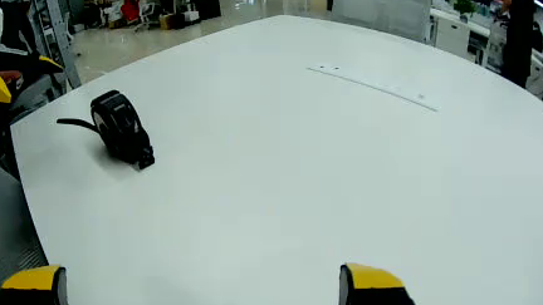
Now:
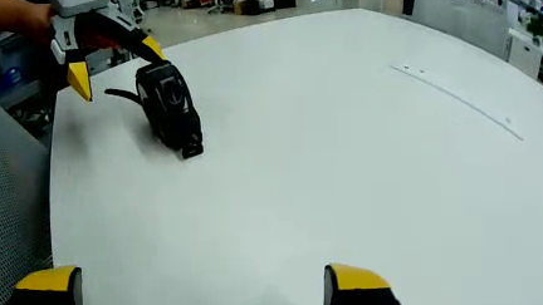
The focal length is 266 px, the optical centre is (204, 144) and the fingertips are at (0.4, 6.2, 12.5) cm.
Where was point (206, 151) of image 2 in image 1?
[157, 161]
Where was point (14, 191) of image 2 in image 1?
out of view
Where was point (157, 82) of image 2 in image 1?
[111, 109]
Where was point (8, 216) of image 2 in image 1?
out of view
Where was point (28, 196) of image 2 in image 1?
[7, 223]
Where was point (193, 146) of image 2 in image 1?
[146, 158]
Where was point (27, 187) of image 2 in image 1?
[4, 215]
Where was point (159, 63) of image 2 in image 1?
[110, 93]
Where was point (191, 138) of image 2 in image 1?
[144, 152]
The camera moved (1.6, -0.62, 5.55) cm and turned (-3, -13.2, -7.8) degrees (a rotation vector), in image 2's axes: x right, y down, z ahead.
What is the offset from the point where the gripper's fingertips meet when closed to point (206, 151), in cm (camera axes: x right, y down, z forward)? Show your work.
Same point in image 1: (157, 161)
Lens distortion: small
Corrected for the turn = (157, 161) rotated by (3, 13.2, 7.8) degrees = (218, 145)
Parallax in x = 218 - 206 = 12 px
Pixels from centre = 218 - 204 = 14 px
Depth = (focal length · move right - pixels from centre · move ahead) / parallax = (266 · 1.6 - 14 · 5.55) / 12 = (425.6 - 77.7) / 12 = 347.9 / 12 = 29.0 cm
Right of the camera = (x - centre x) · depth / focal length = (206 - 204) · 29.0 / 266 = 0.2 cm
Down from the camera = (y - centre y) · depth / focal length = (151 - 144) · 29.0 / 266 = 0.8 cm
Offset = (right, down, depth) - fingertips = (0.2, 0.8, 29.0) - (0.4, 6.2, 12.5) = (-0.2, -5.4, 16.5) cm
Would the fingertips close on that exact spot? no
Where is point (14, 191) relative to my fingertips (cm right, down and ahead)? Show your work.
Same point in image 1: out of view, so can't triangulate
Estimated depth ≈ 23.5 cm
Right of the camera ≈ -20.8 cm
Down from the camera ≈ 5.1 cm
Offset = (right, down, depth) - fingertips = (-20.8, 5.1, 23.5) - (0.4, 6.2, 12.5) = (-21.2, -1.1, 11.0) cm
Would the fingertips close on that exact spot? no
